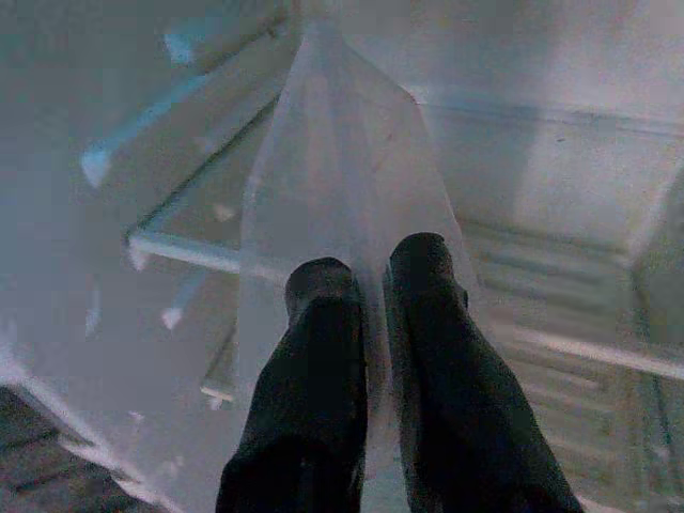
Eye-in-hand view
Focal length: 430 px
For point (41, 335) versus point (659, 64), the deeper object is point (659, 64).
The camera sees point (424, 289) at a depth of 8.1 centimetres.
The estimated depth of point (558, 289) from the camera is 38.6 centimetres.
